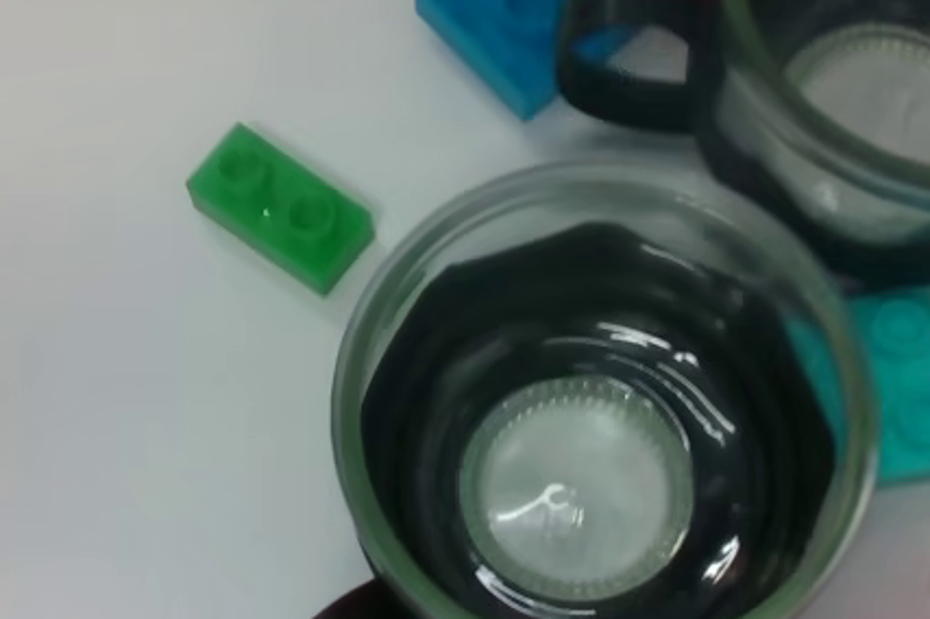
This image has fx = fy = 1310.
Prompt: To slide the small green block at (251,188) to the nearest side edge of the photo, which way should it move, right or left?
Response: left

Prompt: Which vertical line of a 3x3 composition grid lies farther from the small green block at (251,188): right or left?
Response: right

